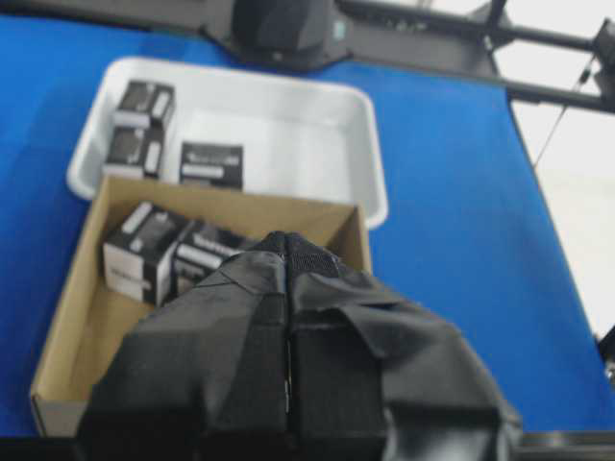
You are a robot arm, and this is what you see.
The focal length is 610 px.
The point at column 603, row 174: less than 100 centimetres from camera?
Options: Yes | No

No

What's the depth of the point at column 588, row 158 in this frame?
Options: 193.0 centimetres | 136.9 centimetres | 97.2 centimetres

193.0 centimetres

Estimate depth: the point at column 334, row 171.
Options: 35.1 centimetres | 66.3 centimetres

66.3 centimetres

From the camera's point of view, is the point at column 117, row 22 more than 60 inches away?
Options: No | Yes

No

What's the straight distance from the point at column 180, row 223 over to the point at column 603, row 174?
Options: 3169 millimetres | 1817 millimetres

1817 millimetres

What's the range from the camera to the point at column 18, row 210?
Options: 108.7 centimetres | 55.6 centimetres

55.6 centimetres

